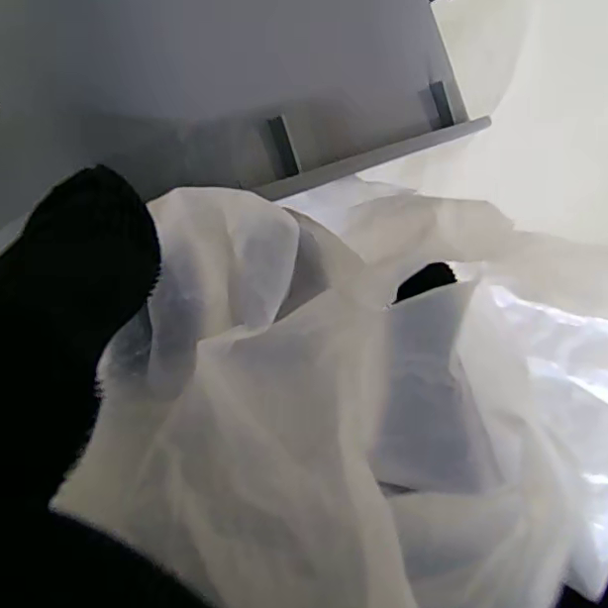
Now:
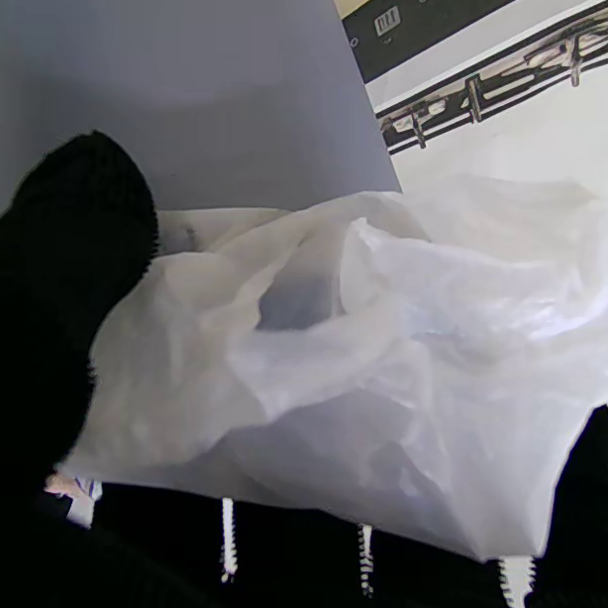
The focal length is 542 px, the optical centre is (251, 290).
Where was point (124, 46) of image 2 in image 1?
out of view
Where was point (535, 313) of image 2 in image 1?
moved
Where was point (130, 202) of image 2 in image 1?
on the gripper
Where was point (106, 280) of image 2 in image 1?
on the gripper
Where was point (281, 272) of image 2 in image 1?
moved
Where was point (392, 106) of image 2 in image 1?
out of view
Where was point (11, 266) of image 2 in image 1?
on the gripper
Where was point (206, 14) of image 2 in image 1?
out of view
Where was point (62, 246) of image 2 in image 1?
on the gripper
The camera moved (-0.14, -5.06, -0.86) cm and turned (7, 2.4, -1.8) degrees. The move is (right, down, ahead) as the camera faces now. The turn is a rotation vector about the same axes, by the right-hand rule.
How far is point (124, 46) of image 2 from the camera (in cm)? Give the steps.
Same point in image 1: out of view, so can't triangulate
Depth by eye ≈ 13.5 cm
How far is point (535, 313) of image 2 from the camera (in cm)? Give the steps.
Same point in image 1: it moved, so can't triangulate
Depth by eye ≈ 8.8 cm
